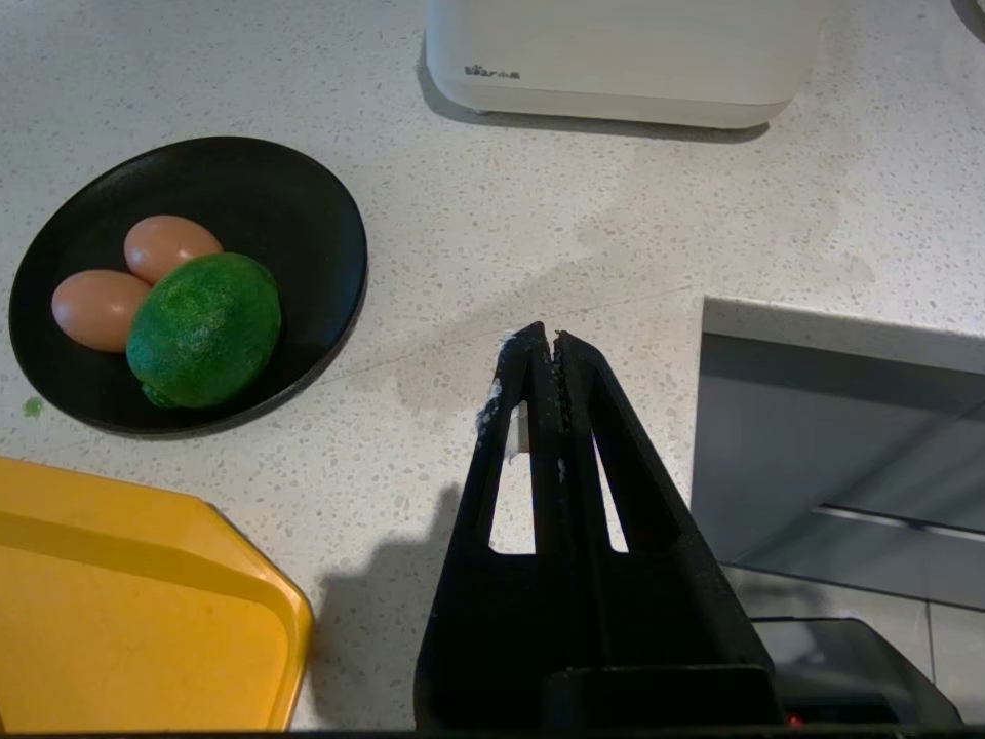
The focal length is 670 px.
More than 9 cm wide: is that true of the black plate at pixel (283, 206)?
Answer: Yep
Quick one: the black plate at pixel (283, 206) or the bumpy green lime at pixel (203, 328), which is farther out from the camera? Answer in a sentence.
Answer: Of the bumpy green lime at pixel (203, 328) and the black plate at pixel (283, 206), the one with the larger depth is the black plate.
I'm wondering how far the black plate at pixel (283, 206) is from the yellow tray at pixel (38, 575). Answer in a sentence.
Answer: Taking depth into account, the yellow tray at pixel (38, 575) and the black plate at pixel (283, 206) are 24 cm apart.
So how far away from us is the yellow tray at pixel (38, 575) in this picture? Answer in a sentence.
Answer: The camera sees the yellow tray at pixel (38, 575) at a depth of 33 cm.
